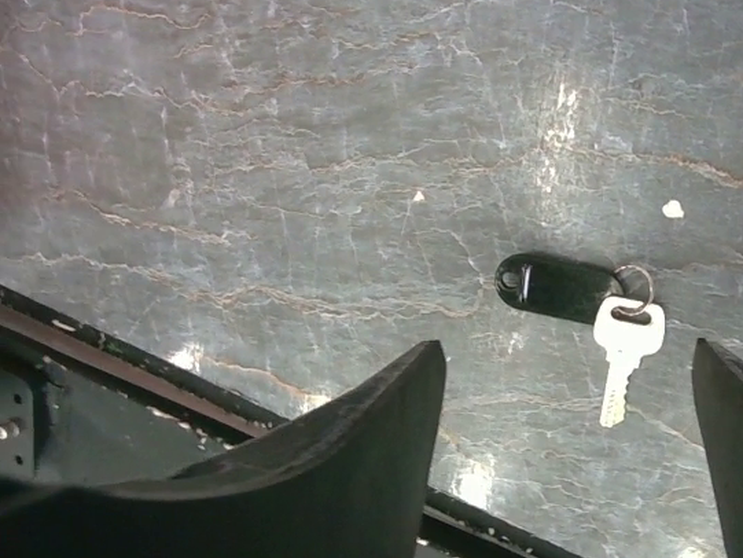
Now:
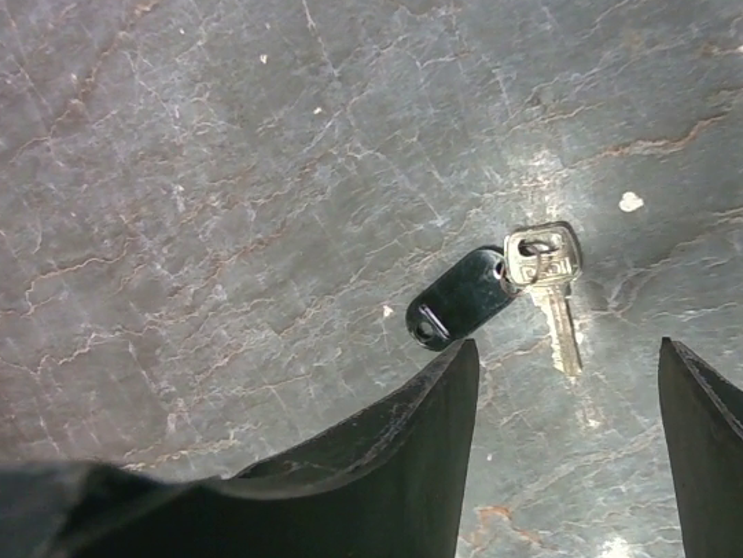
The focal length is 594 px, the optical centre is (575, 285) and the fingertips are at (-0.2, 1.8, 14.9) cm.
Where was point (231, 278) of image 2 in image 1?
[289, 99]
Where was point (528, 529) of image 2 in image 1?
[452, 431]
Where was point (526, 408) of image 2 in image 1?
[500, 334]
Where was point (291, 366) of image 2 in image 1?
[309, 201]
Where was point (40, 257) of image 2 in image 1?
out of view
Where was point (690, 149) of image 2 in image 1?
out of view
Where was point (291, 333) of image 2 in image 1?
[322, 173]
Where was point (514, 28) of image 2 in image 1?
[650, 13]
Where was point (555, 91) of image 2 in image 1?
[657, 86]
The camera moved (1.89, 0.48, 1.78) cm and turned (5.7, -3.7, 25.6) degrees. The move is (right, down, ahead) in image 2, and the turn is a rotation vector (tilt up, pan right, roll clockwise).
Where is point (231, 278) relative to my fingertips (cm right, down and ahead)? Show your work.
In image 1: (289, 99)
Lens distortion: small
With the camera's turn undone = (289, 99) rotated by (-5.7, 3.7, -25.6) degrees = (301, 291)
Parallax in x = 301 - 231 = 70 px
Pixels from centre = 301 - 575 = -274 px
Depth = (focal length * move right - pixels from centre * move ahead) / parallax = (594 * 1.89 - (-274) * 1.78) / 70 = (1122.66 - (-487.72)) / 70 = 1610.38 / 70 = 23.0 cm
Right of the camera ~ -13.5 cm
Down from the camera ~ -0.3 cm
From the fingertips = (right, down, depth) - fingertips = (-13.5, -0.3, 23.0) - (-0.2, 1.8, 14.9) = (-13.3, -2.1, 8.1) cm
Between the fingers? no
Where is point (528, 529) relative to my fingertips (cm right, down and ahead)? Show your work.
In image 1: (452, 431)
Lens distortion: small
With the camera's turn undone = (452, 431) rotated by (-5.7, 3.7, -25.6) degrees = (577, 524)
Parallax in x = 577 - 528 = 49 px
Pixels from centre = 577 - 575 = 2 px
Depth = (focal length * move right - pixels from centre * move ahead) / parallax = (594 * 1.89 - 2 * 1.78) / 49 = (1122.66 - 3.56) / 49 = 1119.1 / 49 = 22.8 cm
Right of the camera = (x - centre x) * depth / focal length = (528 - 575) * 22.8 / 594 = -1.8 cm
Down from the camera = (y - centre y) * depth / focal length = (529 - 285) * 22.8 / 594 = 9.4 cm
From the fingertips = (right, down, depth) - fingertips = (-1.8, 9.4, 22.8) - (-0.2, 1.8, 14.9) = (-1.6, 7.6, 7.9) cm
Between the fingers? no
